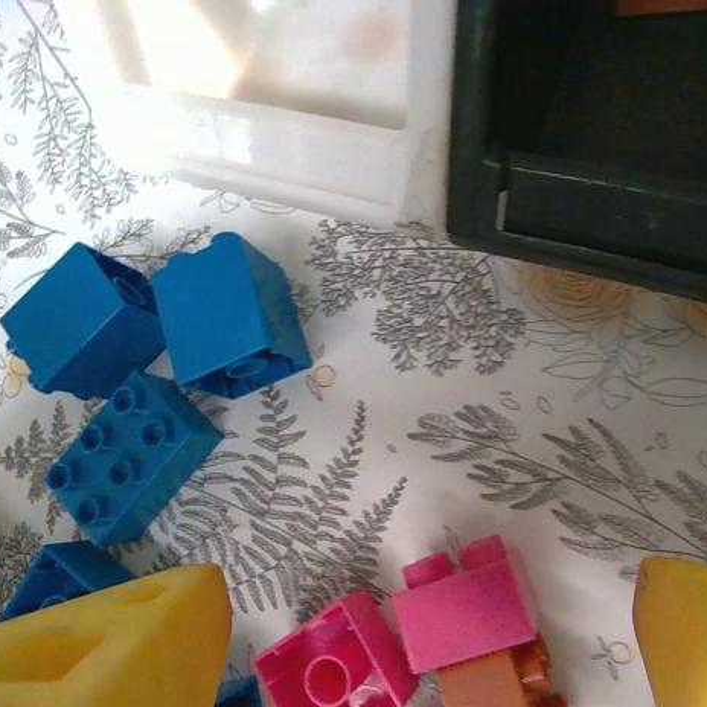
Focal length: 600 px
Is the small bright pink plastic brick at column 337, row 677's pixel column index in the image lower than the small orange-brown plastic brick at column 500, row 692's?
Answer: yes
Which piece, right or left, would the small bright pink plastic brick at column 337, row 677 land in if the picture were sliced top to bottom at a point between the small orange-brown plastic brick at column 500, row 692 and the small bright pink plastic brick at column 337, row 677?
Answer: left
